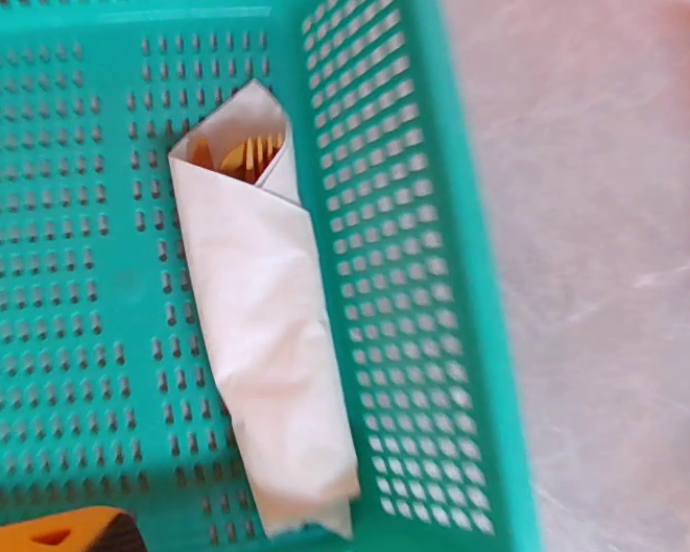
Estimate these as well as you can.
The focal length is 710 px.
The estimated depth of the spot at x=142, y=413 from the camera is 12.3 inches.
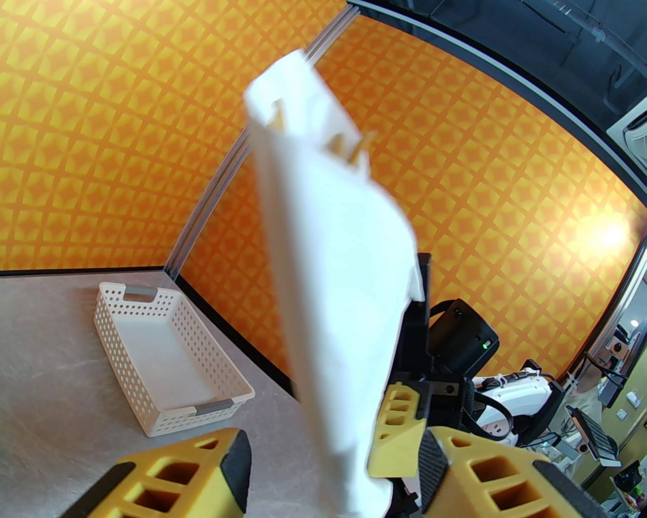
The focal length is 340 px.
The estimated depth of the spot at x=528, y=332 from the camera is 25.5 inches.
